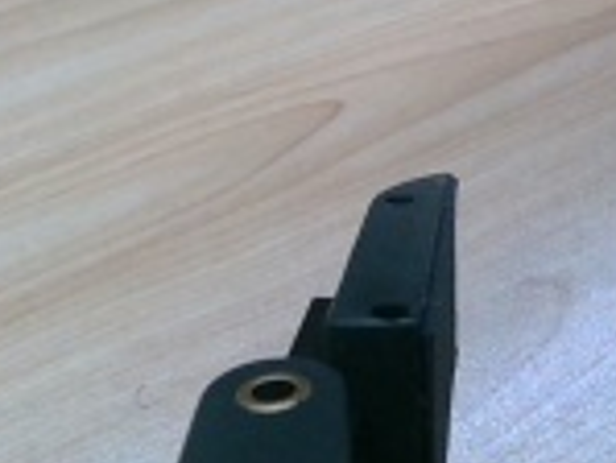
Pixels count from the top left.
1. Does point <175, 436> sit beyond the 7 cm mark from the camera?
Yes
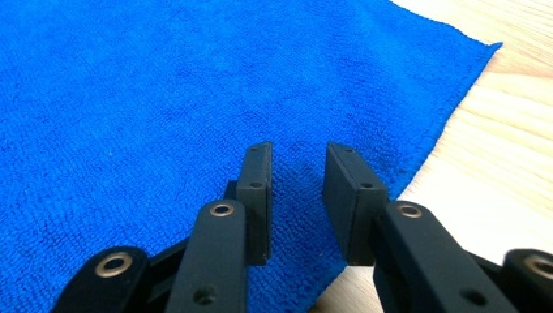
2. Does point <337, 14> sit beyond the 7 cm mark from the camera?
Yes
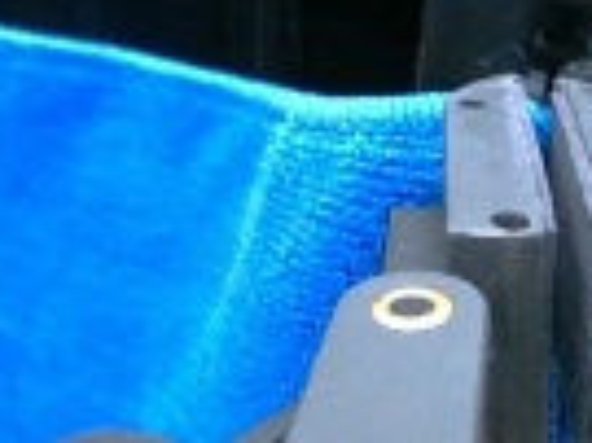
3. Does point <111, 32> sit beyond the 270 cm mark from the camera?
No
